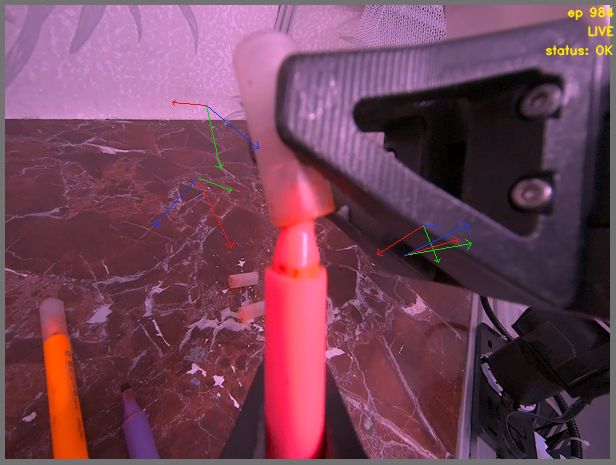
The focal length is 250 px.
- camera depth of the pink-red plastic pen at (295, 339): 5.5 cm
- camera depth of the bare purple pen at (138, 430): 17.6 cm
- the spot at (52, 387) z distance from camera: 17.2 cm
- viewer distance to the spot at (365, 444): 24.4 cm
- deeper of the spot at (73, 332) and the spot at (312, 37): the spot at (312, 37)
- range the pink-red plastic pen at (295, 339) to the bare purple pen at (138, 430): 20.2 cm
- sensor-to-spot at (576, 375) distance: 27.7 cm
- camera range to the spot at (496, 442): 29.3 cm
